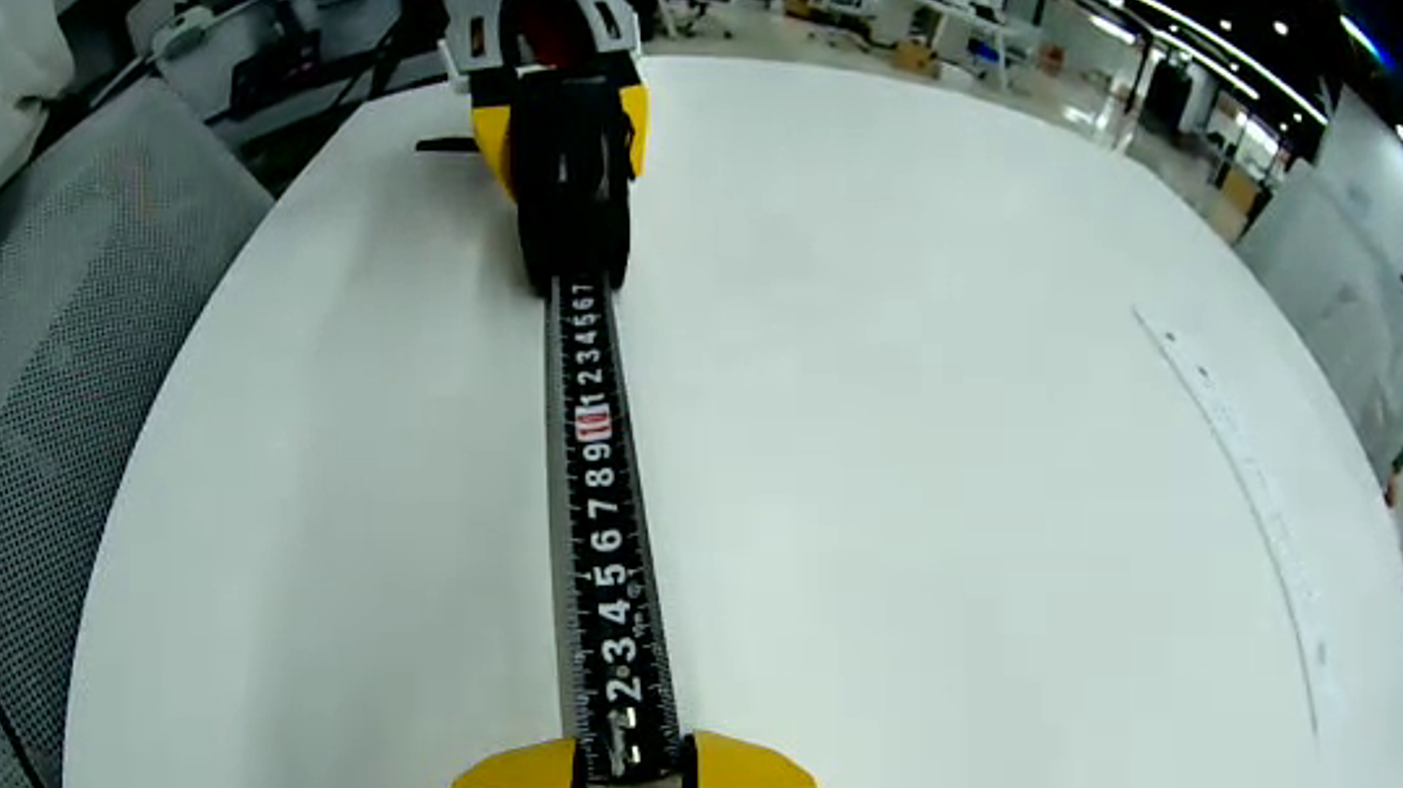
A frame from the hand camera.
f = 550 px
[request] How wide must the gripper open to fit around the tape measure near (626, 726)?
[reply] 2.6 centimetres, roughly.
